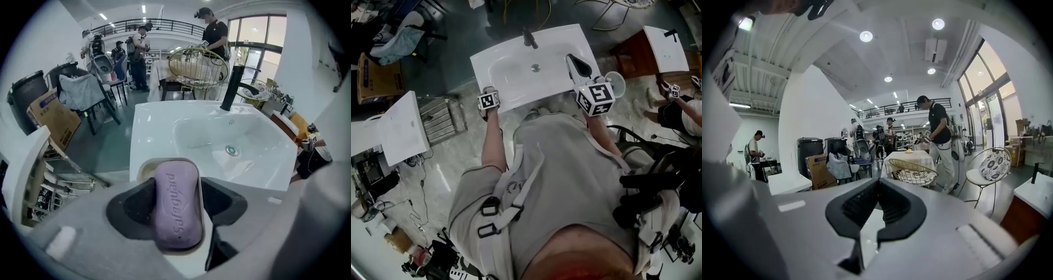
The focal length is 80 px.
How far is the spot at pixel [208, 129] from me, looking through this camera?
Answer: approximately 284 millimetres
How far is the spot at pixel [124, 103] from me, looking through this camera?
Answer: approximately 1282 millimetres
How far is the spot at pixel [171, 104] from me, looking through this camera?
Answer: approximately 278 millimetres
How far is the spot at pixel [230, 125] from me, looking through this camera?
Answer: approximately 310 millimetres
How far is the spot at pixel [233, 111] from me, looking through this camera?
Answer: approximately 304 millimetres
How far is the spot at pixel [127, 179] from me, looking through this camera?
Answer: approximately 634 millimetres
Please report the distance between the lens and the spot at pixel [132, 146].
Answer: approximately 153 millimetres
